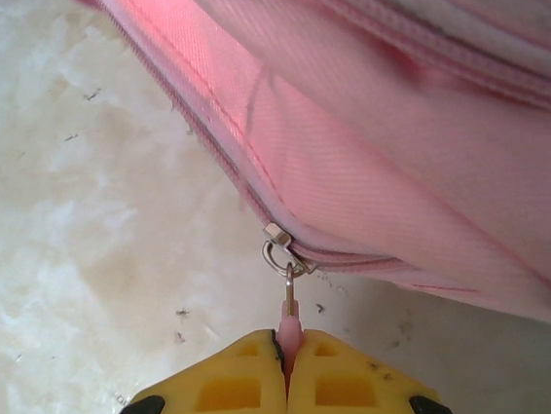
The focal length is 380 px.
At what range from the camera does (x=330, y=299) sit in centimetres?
12.7

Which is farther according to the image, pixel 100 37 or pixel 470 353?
pixel 100 37

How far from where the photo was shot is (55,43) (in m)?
0.193

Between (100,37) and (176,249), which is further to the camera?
(100,37)

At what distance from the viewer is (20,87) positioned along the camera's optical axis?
193mm

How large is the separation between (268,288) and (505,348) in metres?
0.076

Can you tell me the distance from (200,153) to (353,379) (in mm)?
110

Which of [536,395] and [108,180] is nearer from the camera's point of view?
[536,395]

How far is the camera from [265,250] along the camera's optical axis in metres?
0.135

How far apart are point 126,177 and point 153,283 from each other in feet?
0.155

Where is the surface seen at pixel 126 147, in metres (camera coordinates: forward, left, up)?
(0.166, 0.064, 0.026)

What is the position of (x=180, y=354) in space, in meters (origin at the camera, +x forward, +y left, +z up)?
(0.137, 0.034, -0.053)

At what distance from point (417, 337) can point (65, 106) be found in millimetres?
180

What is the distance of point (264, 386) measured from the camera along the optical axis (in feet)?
0.222

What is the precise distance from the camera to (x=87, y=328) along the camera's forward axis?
0.492ft

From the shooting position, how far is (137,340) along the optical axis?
143 millimetres

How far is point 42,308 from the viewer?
158 mm
